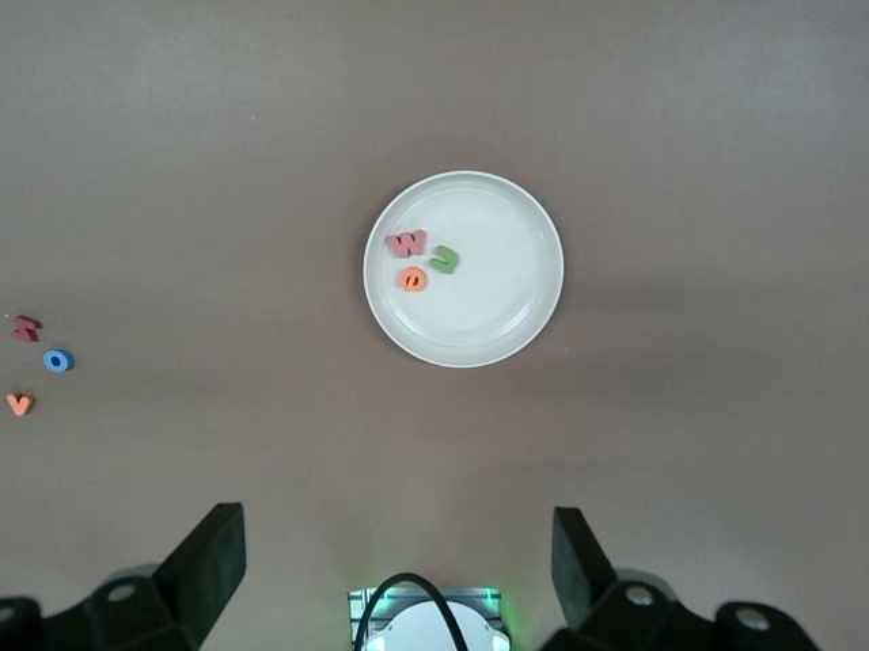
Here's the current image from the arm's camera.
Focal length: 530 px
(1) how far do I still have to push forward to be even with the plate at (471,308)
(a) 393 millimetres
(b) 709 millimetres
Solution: (a) 393 millimetres
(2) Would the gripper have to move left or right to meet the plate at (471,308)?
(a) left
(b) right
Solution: (b) right
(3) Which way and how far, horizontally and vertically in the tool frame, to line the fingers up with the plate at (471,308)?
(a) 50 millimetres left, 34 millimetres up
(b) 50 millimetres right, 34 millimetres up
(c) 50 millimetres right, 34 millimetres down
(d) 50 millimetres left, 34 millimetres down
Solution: (b) 50 millimetres right, 34 millimetres up
